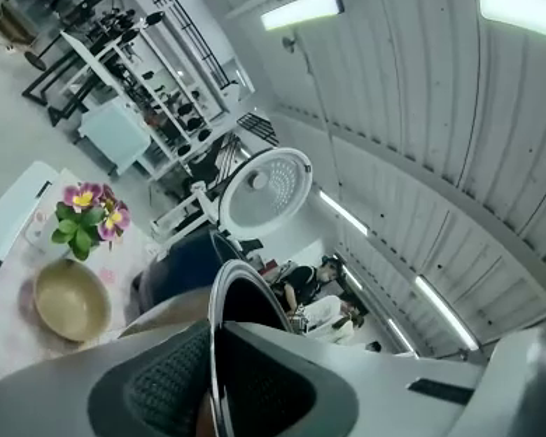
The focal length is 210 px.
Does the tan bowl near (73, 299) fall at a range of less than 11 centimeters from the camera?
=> No.
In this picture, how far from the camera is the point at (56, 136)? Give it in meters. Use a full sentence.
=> The point at (56, 136) appears at a camera distance of 1.262 meters.
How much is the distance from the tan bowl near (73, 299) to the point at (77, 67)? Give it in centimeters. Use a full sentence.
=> The 3D distance between the tan bowl near (73, 299) and the point at (77, 67) comes to 372.5 centimeters.
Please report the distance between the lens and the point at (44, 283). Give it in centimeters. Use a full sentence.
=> Seen from the camera, the point at (44, 283) lies at a depth of 15.9 centimeters.
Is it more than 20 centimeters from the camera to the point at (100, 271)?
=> Yes.
